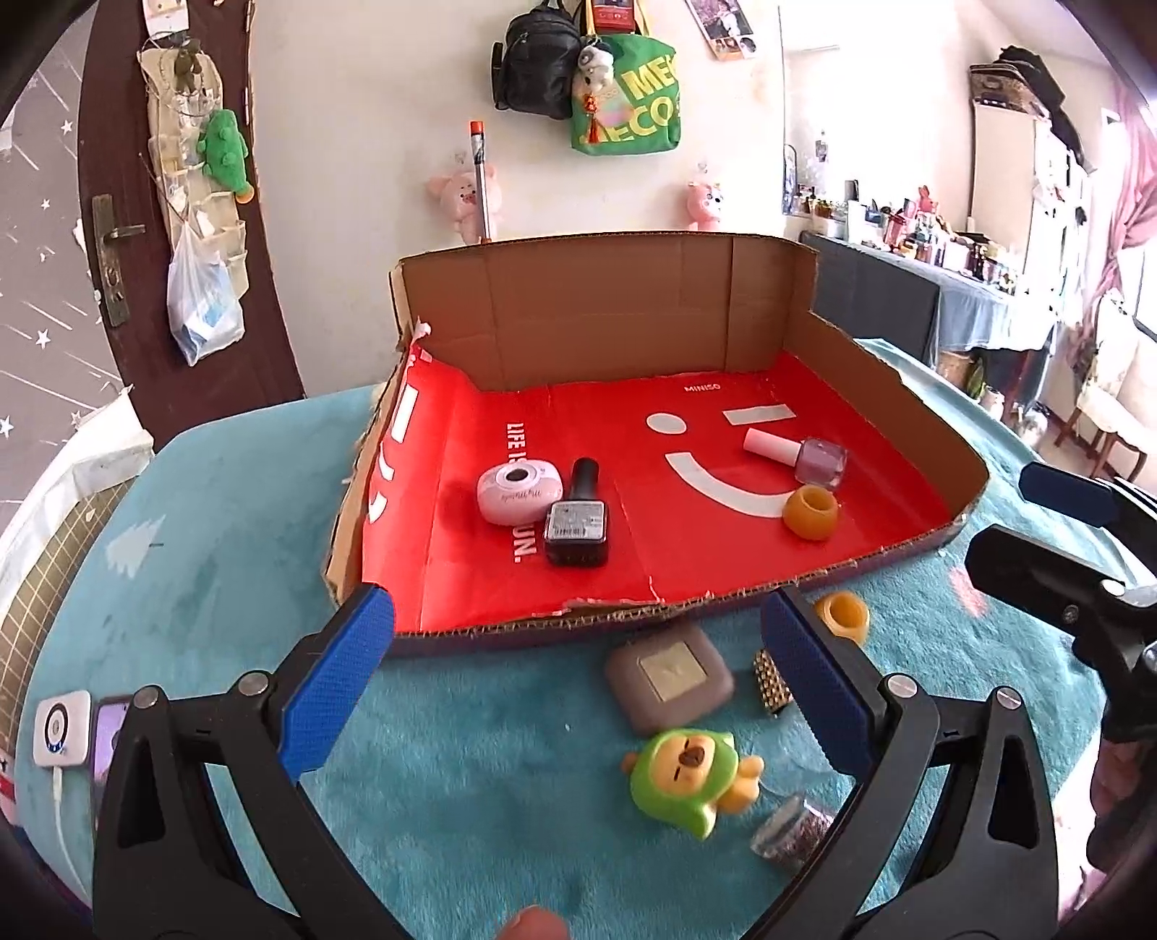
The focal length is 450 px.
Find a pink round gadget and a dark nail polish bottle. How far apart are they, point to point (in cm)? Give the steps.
Pink round gadget: pixel (515, 494), depth ≈ 25.5 cm
Dark nail polish bottle: pixel (576, 520), depth ≈ 24.1 cm
Gap across the image ≈ 3.7 cm
Depth gap = 25.5 - 24.1 = 1.4 cm
Distance = √(gap across the image² + depth gap²) = √(3.7² + 1.4²) = 4.0 cm
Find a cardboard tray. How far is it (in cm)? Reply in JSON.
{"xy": [633, 305], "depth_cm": 36.9}
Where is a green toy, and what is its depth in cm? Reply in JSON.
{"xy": [688, 775], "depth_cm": 12.3}
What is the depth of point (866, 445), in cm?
29.6
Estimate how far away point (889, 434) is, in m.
0.276
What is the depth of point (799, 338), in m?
0.379
